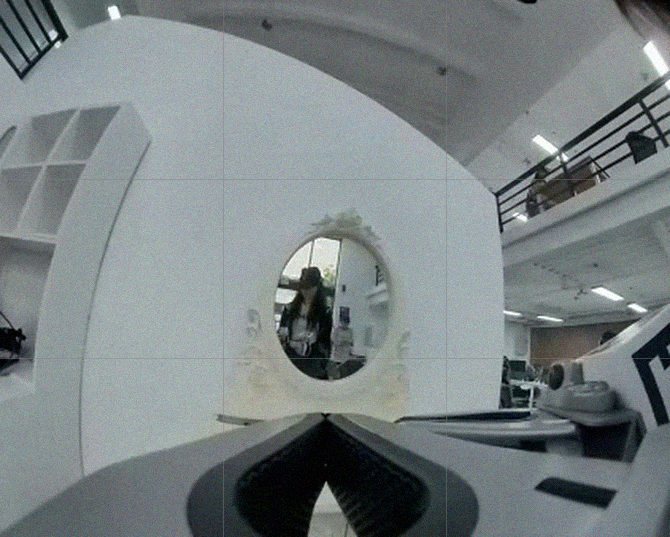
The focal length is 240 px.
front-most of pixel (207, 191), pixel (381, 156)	Pixel (207, 191).
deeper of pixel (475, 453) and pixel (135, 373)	Pixel (135, 373).
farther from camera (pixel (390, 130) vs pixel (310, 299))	Pixel (390, 130).
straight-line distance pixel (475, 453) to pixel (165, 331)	97.8 cm.
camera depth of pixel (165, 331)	74.9 cm.
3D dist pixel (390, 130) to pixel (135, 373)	164.1 cm.
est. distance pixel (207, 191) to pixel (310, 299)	63.2 cm.
